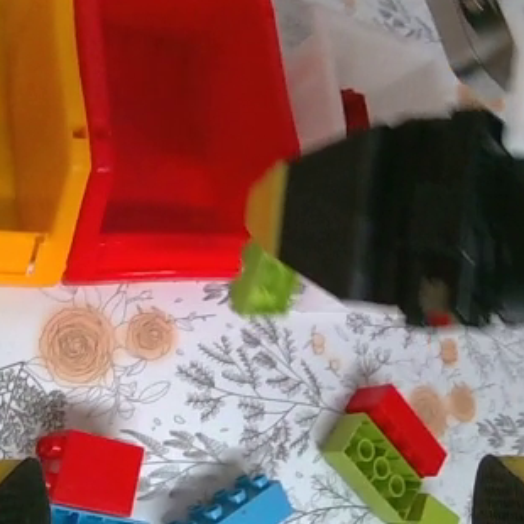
Which way should the wrist shift in the image, right or left, to go from hovering above the blue brick at pixel (239, 516) to hovering above the green brick at pixel (360, 453)?
a: right
b: left
a: right
Would sliding the green brick at pixel (360, 453) rightward in the image start closing the horizontal gap to the blue brick at pixel (239, 516)?
a: yes
b: no
b: no
